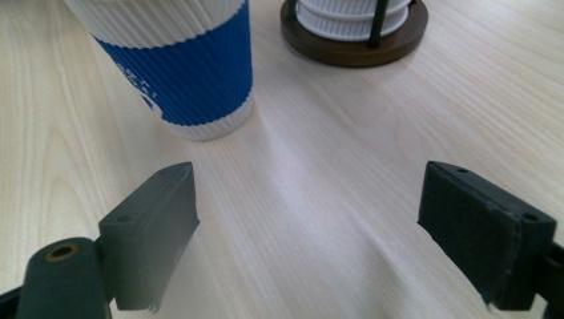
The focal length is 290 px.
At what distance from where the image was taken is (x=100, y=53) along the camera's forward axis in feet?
0.716

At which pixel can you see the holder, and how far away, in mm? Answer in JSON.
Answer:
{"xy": [339, 53], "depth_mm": 187}

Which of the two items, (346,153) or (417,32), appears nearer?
(346,153)

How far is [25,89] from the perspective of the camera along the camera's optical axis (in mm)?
201

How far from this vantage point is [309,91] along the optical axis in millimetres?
185

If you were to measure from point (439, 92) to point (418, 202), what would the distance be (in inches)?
3.19

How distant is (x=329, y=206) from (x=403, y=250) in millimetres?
38

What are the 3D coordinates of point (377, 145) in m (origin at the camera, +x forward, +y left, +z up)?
(0.159, -0.053, 0.007)

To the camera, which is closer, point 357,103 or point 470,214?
point 470,214

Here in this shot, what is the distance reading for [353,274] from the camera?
123mm

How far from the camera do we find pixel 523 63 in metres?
0.190

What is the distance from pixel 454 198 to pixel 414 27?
16.1 centimetres

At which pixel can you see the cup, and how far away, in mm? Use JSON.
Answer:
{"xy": [180, 65], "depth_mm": 120}

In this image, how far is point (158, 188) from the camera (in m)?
0.079

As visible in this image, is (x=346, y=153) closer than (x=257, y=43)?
Yes

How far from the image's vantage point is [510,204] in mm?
67

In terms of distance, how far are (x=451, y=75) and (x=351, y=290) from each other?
152 millimetres

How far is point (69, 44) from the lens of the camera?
0.228 meters

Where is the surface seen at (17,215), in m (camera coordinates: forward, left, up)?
(0.146, 0.134, -0.029)
